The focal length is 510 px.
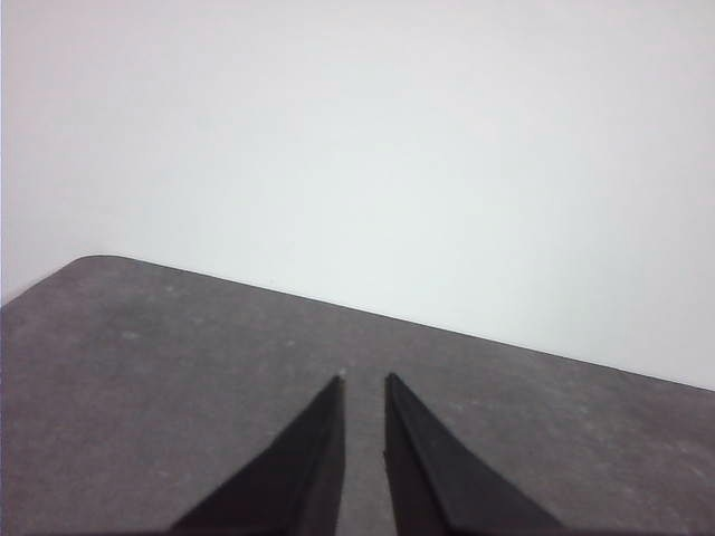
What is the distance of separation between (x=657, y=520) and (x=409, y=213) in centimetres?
47.0

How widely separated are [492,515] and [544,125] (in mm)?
720

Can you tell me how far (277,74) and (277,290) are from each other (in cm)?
31.5

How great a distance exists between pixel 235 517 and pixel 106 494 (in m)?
0.356

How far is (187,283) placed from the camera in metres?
0.732

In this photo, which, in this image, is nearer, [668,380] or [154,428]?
[154,428]

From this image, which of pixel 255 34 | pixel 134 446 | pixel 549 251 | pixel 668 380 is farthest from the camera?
pixel 668 380

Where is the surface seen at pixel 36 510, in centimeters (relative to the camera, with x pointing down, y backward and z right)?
(15.9, -33.1, -21.6)

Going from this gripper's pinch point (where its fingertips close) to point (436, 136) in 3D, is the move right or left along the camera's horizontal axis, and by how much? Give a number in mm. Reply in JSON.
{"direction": "right", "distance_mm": 97}

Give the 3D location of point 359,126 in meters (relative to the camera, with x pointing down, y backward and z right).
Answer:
(-0.195, -0.696, -0.009)

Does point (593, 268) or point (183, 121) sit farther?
point (593, 268)

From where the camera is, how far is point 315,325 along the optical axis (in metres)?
0.713

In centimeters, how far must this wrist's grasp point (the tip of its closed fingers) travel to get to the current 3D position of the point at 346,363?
51.9

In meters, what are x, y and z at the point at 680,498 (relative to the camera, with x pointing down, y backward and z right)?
(0.250, -0.550, 0.341)

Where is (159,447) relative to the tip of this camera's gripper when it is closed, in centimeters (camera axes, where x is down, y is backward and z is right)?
(11.6, -29.2, -16.9)

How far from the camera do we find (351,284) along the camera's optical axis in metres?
0.788

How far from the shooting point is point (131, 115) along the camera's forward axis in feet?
2.215

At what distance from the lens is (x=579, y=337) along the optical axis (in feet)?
2.789

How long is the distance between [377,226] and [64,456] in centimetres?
49.0

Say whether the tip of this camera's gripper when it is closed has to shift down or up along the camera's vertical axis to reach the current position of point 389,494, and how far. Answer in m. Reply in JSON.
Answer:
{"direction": "down", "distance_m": 0.164}

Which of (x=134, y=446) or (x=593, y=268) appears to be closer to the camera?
(x=134, y=446)

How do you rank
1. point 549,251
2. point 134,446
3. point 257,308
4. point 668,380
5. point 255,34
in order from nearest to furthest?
point 134,446 < point 255,34 < point 257,308 < point 549,251 < point 668,380

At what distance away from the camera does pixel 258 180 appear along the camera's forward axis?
71.9 cm

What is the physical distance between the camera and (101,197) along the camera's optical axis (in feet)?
2.342

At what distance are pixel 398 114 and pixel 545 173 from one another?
23.2 cm

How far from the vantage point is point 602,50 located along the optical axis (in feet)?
2.223

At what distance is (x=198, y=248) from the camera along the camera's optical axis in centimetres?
75.2
